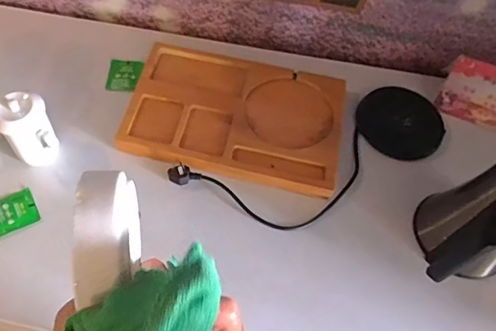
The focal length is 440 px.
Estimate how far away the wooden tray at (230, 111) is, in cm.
74.8
